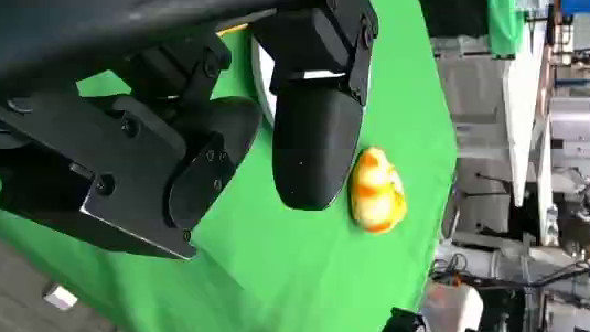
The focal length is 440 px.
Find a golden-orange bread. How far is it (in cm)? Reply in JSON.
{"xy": [378, 206], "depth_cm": 51.0}
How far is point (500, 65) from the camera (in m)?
1.260
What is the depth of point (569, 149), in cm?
450.0
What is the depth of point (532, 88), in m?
1.753
